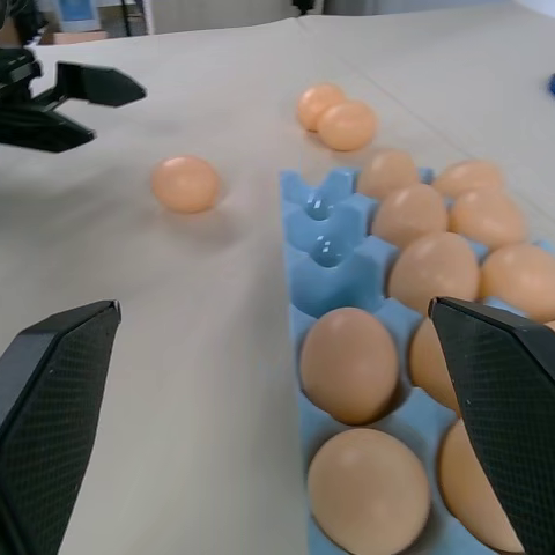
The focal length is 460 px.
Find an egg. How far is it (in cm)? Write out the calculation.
Pixel: (368, 482)
Edge pixels: (309, 491), (429, 491)
Apparent size = 429 - 309 = 120 px
True size ~ 4.1 cm
Depth = focal length * true size / apparent size = 460 * 4.1 / 120 = 15.7 cm
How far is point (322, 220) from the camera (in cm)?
29.6
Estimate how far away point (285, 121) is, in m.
0.44
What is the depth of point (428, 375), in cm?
18.9
